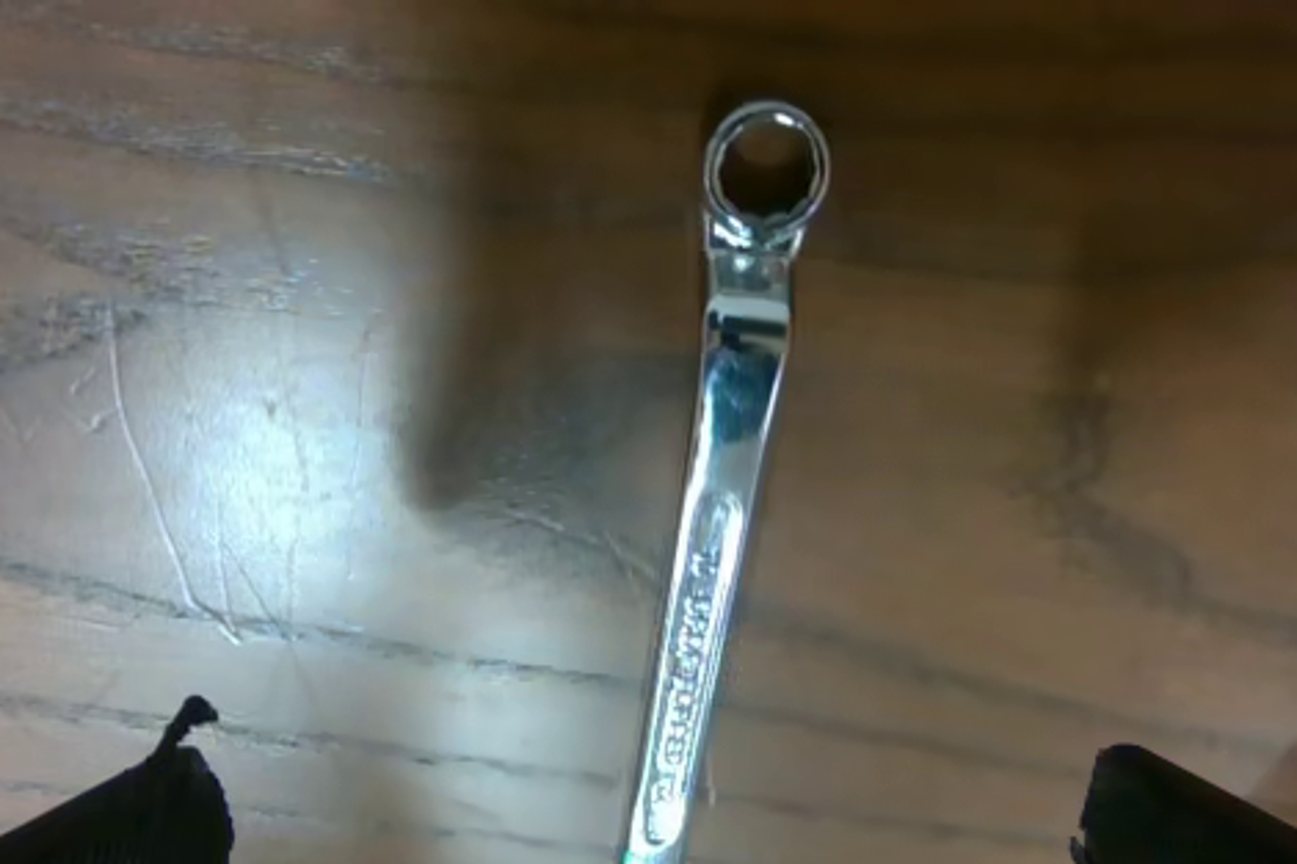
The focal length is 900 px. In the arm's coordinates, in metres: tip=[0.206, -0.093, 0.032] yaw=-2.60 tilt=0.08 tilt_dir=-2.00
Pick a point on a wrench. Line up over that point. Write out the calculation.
Wrench: pixel (710, 525)
Spot straight below the gripper: (627, 604)
Error right in the picture ≈ 0.010 m
Error up in the picture ≈ 0.019 m
Picture right, in the arm's axes = (cos(yaw), sin(yaw)) = (cos(-2.60), sin(-2.60)) = (-0.857, -0.516)
Picture up, in the arm's axes = (-sin(yaw), cos(yaw)) = (0.516, -0.857)
Move = error right * picture right + error up * picture up = 0.010 * (-0.857, -0.516) + 0.019 * (0.516, -0.857) = (0.001, -0.021) m
New position = tip + move = (0.206, -0.093) + (0.001, -0.021) = (0.207, -0.114) m
Distance to move = sqrt(0.001^2 + (-0.021)^2) = 0.021 m
Lined up to begin with (within 0.02 m)? 0.021 >= 0.02, so no
